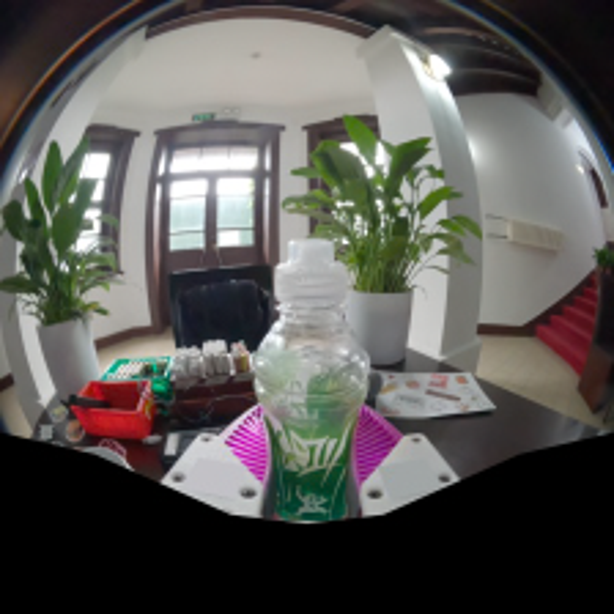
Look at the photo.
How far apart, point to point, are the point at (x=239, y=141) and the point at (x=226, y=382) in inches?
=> 147 inches
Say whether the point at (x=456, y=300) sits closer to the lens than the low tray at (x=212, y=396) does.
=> nope
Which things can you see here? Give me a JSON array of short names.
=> ["plastic bottle", "potted plants", "dark table", "black chair", "basket", "small white containers", "printed sheet", "door", "windows", "staircase"]
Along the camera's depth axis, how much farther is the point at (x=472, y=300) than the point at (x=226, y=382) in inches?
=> 31 inches
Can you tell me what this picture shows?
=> A fisheye view of a white-walled room shows a plastic bottle held up close by the gripper, with a cluttered dark table, leafy potted plants, a door and a staircase behind it.
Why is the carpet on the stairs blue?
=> The carpet on the stairs is actually red, not blue.
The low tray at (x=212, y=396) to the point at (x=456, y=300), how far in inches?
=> 46 inches
